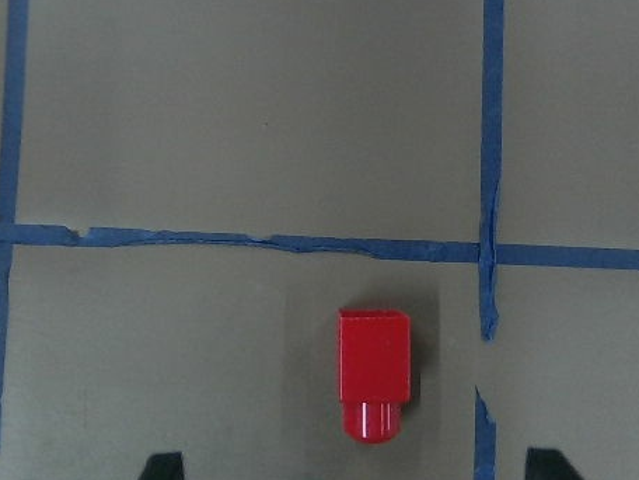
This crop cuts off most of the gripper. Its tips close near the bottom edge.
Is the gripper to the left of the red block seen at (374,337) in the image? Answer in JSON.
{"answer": true}

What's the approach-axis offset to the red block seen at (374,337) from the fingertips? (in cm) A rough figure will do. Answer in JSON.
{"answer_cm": 12}

